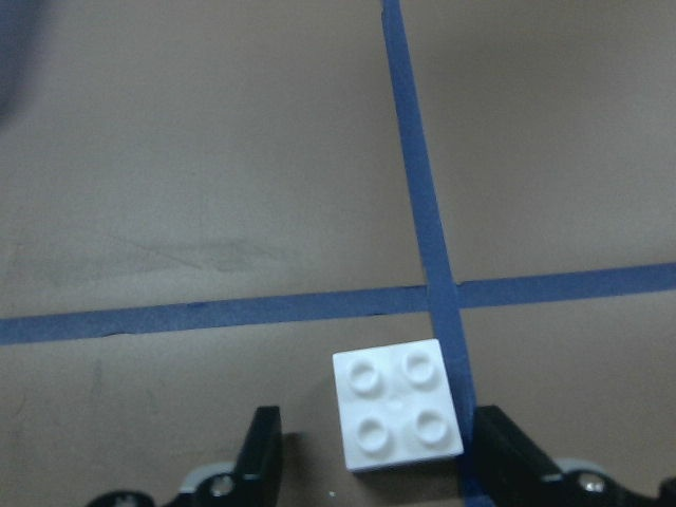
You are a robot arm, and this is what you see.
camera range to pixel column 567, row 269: 0.175 m
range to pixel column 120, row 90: 0.228 m
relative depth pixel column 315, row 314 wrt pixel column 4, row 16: -0.085 m
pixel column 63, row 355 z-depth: 0.171 m
